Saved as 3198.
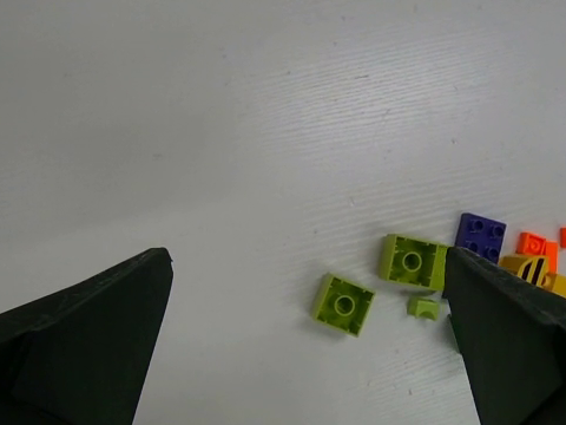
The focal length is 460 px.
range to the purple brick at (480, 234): 317 mm.
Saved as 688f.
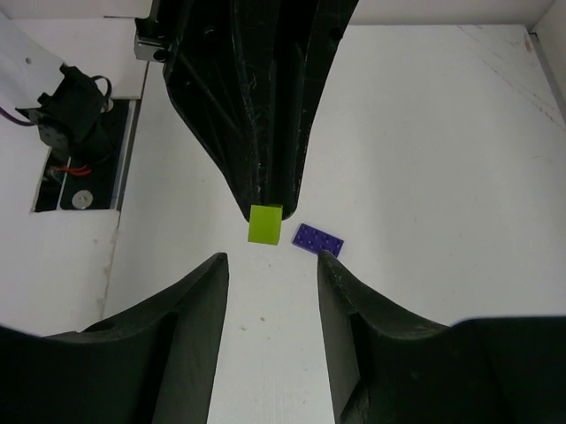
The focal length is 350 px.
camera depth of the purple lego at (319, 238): 479 mm.
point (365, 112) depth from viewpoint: 569 mm.
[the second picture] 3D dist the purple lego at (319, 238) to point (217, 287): 358 mm.
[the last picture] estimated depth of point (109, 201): 508 mm.
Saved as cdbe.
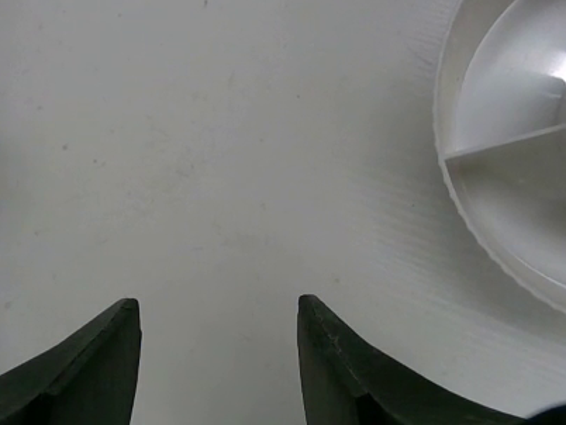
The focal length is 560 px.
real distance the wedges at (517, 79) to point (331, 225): 109 mm.
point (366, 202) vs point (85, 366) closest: Point (85, 366).
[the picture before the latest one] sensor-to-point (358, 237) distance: 486 mm.
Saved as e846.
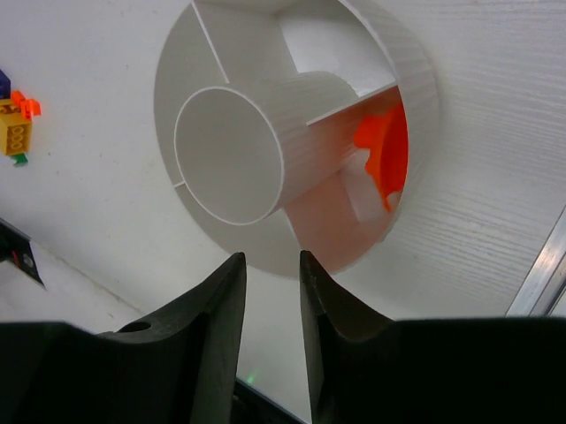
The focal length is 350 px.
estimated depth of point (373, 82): 204 mm.
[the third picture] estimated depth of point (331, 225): 296 mm.
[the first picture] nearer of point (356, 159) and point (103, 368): Point (103, 368).
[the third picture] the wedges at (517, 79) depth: 251 mm.
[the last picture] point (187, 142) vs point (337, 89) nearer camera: Point (187, 142).
